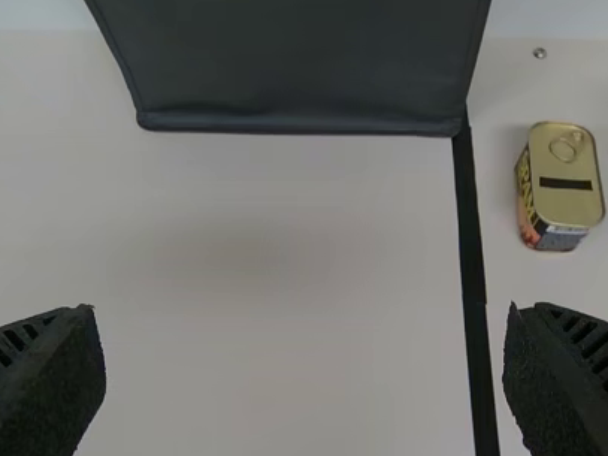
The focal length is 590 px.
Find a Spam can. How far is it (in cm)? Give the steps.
Position in the image: (556, 171)
Edge pixels: (556, 122), (562, 249)
Apparent size = √((562 − 556)² + (249 − 122)²) = 127 px
Real size ≈ 10.9 cm
Distance from the camera = focal length × real size ÷ apparent size = 590 × 10.9 ÷ 127 = 50.6 cm
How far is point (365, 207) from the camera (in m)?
0.511
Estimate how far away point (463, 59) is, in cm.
46.8
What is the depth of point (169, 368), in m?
0.448
